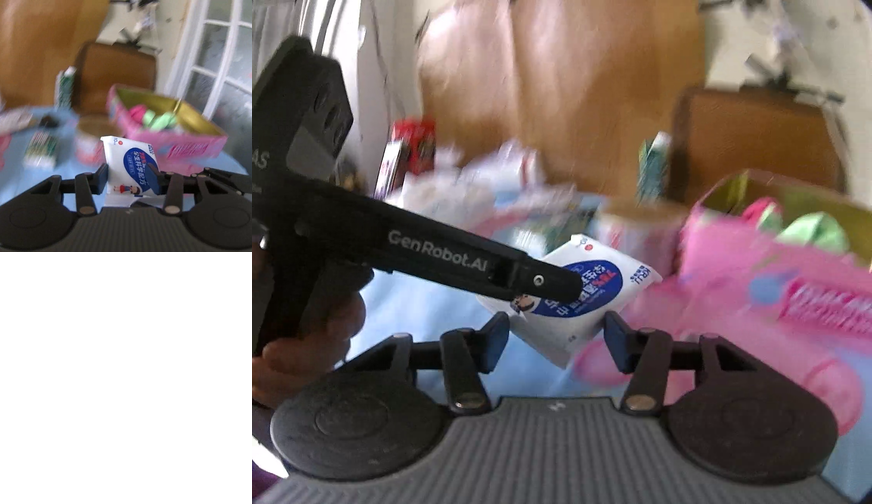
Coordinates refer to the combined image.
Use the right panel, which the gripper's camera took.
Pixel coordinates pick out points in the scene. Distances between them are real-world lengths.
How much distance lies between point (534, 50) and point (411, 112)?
1.585 feet

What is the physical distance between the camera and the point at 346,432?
0.037 metres

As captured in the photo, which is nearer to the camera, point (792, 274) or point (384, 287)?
point (792, 274)

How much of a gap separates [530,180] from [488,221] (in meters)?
0.164

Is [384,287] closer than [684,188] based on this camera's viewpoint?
Yes

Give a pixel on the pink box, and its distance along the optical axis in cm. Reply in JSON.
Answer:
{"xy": [775, 271], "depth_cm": 16.5}

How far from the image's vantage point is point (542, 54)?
1.728 ft

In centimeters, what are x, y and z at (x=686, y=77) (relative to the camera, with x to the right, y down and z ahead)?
(24.3, -31.4, 42.0)

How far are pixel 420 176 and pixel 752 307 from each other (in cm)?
69.7

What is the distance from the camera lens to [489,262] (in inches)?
3.89

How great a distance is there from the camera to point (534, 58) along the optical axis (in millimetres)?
541

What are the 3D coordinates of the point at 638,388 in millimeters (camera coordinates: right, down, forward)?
(20, 33, 61)

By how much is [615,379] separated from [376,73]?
1.030m

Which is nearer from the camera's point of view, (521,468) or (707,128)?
(521,468)

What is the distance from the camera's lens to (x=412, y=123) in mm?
590

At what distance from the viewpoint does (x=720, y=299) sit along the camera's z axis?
0.205 m

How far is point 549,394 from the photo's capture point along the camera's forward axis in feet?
0.497

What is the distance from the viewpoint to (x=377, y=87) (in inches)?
27.49
